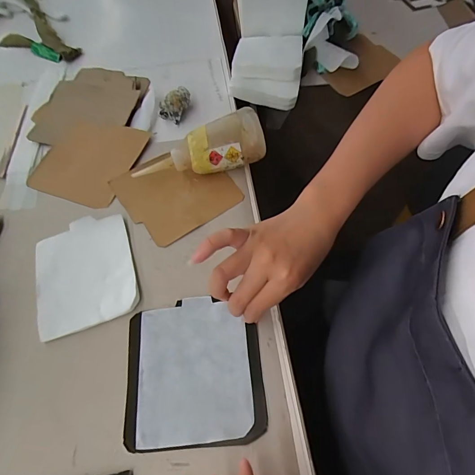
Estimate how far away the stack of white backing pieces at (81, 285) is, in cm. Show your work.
Endpoints: (85, 216), (85, 329)
Actual span ≈ 12.7 cm
Apparent span = 329 - 216 = 113 px
Focal length ≈ 340 px
Distance from the camera = focal length · actual span / apparent span = 340 · 12.7 / 113 = 38.2 cm
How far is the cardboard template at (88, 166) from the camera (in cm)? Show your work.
Endpoints: (27, 185), (149, 134)
Actual span ≈ 18.5 cm
Apparent span = √((149 - 27)² + (185 - 134)²) = 132 px
Distance from the camera = focal length · actual span / apparent span = 340 · 18.5 / 132 = 47.7 cm
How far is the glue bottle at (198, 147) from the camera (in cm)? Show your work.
Endpoints: (131, 176), (259, 118)
Actual span ≈ 17.9 cm
Apparent span = √((259 - 131)² + (176 - 118)²) = 141 px
Distance from the camera = focal length · actual span / apparent span = 340 · 17.9 / 141 = 43.2 cm
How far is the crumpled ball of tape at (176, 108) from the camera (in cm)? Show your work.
Endpoints: (184, 87), (165, 120)
Actual span ≈ 5.7 cm
Apparent span = √((184 - 165)² + (120 - 87)²) = 38 px
Distance from the camera = focal length · actual span / apparent span = 340 · 5.7 / 38 = 51.0 cm
